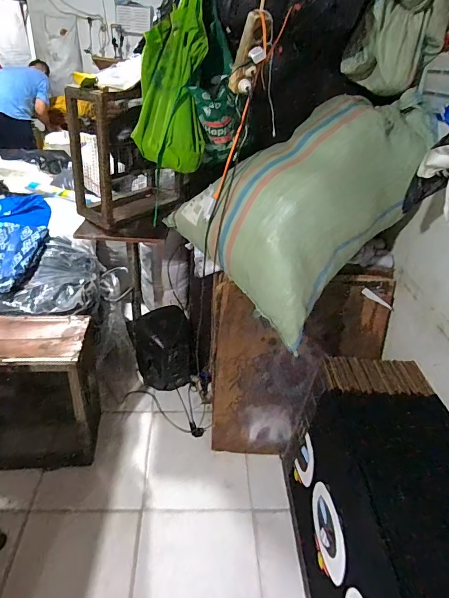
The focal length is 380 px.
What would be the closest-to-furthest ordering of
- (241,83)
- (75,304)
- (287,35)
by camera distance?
(241,83) < (287,35) < (75,304)

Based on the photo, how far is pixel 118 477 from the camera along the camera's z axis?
5.401 feet

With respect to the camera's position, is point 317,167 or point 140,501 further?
point 140,501

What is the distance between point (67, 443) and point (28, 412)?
0.202 metres

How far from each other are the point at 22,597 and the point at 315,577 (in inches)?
35.89

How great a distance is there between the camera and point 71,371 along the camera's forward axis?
52.52 inches

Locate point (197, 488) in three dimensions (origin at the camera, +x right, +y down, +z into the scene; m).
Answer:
(-0.115, 0.699, 1.633)

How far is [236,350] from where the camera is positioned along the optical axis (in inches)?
58.01

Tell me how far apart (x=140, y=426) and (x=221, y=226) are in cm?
106.5

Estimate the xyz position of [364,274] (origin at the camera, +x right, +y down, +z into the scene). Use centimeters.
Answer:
(49.9, -10.6, 140.8)

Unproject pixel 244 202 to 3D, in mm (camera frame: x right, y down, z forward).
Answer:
(54, -285, 1066)

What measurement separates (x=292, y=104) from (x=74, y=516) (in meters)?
1.676

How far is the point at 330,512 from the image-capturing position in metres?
1.264

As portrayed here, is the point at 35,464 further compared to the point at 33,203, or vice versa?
the point at 33,203

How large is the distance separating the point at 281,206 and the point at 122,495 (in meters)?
1.263

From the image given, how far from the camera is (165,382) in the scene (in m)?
1.886

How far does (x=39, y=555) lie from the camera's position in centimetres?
144.0

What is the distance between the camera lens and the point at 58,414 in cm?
159.9

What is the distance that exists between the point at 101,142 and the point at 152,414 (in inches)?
47.96

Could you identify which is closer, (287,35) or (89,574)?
(287,35)

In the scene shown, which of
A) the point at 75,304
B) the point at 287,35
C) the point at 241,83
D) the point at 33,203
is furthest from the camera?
the point at 33,203

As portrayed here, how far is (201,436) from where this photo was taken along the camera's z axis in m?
1.784

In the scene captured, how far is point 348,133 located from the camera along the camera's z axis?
1020 millimetres
